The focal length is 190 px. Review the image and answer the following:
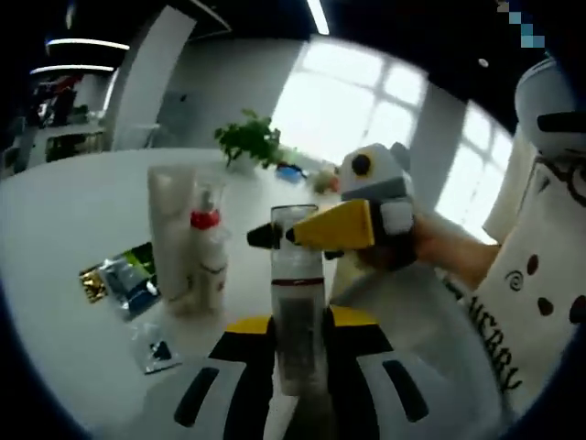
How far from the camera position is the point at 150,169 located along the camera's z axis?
0.117 m

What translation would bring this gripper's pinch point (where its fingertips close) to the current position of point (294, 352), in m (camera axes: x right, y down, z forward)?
(0.001, 0.019, -0.039)

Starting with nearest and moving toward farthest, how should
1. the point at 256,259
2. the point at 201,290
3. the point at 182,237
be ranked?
1. the point at 182,237
2. the point at 201,290
3. the point at 256,259

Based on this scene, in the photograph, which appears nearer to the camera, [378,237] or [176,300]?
[378,237]

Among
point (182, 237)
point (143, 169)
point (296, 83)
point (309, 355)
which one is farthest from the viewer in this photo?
point (296, 83)

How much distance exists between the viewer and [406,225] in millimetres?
124

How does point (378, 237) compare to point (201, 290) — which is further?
point (201, 290)

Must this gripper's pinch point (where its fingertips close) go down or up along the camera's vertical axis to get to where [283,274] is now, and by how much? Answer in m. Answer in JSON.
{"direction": "up", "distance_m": 0.019}

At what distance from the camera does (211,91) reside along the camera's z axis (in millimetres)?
2323

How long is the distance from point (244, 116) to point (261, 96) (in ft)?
1.226

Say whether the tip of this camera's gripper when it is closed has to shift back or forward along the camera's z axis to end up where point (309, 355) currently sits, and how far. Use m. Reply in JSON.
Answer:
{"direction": "back", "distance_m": 0.041}

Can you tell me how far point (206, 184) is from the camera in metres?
0.190

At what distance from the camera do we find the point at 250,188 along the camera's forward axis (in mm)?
803

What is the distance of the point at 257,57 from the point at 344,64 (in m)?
1.258

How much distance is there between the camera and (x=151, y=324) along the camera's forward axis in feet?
0.534

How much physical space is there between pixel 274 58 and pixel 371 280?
2988mm

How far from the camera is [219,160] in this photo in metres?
1.127

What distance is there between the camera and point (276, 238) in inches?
4.32

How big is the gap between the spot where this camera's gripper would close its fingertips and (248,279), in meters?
0.218

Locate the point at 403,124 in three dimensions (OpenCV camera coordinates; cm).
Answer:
(132.4, -118.6, 195.9)

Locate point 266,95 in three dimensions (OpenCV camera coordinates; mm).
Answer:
(-411, -1666, 2229)

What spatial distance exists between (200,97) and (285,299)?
132.83 inches

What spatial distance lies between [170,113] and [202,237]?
3681 mm

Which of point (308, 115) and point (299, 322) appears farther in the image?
point (308, 115)

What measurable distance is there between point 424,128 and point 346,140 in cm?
106.6

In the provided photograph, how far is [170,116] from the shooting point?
253.9cm

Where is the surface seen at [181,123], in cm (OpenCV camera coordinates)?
(-193.8, -160.8, 255.3)
